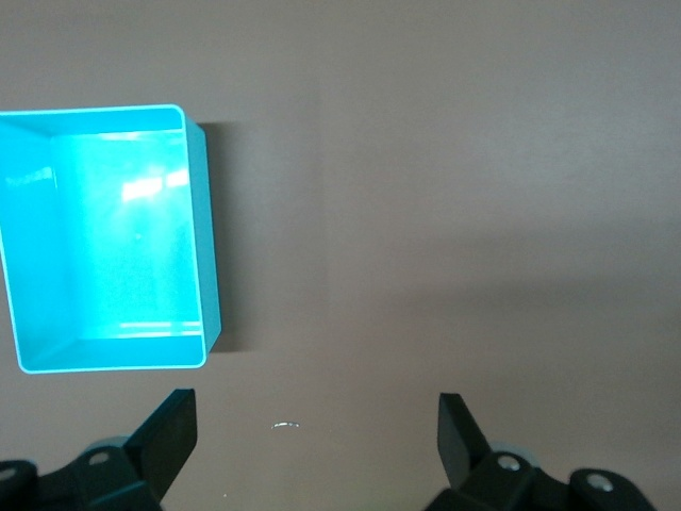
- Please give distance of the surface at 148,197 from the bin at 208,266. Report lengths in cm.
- Somewhere around 14.0 centimetres.
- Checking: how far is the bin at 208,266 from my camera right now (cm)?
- Maybe 56.4 centimetres.
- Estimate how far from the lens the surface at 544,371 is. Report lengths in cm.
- Estimated at 62.7 centimetres.
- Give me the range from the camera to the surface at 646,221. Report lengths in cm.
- It's 59.4 centimetres away.
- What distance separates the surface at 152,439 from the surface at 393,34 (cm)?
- The distance is about 57.9 centimetres.
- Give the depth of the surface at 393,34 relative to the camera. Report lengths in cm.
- It's roughly 55.6 centimetres from the lens.
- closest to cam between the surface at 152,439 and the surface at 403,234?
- The surface at 152,439, by the look of it.
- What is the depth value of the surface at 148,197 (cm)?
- About 59.0 centimetres from the camera.
